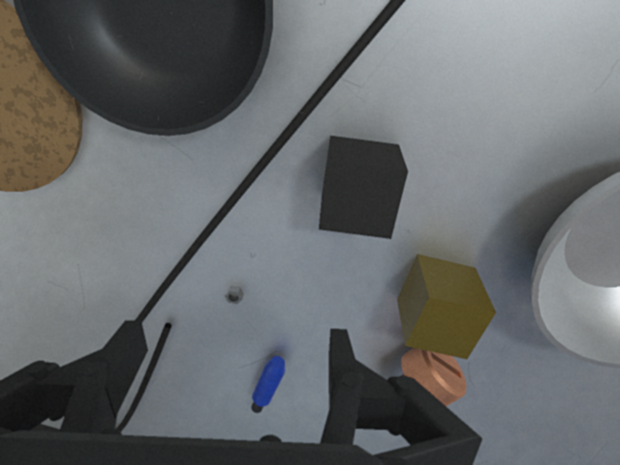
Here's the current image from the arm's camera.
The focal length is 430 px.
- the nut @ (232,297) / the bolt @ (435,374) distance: 0.128 m
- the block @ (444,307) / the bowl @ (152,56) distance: 0.181 m
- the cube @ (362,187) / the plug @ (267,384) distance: 0.164 m
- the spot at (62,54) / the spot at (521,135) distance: 0.207 m
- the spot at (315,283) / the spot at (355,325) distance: 0.041 m
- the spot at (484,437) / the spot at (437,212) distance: 0.200 m
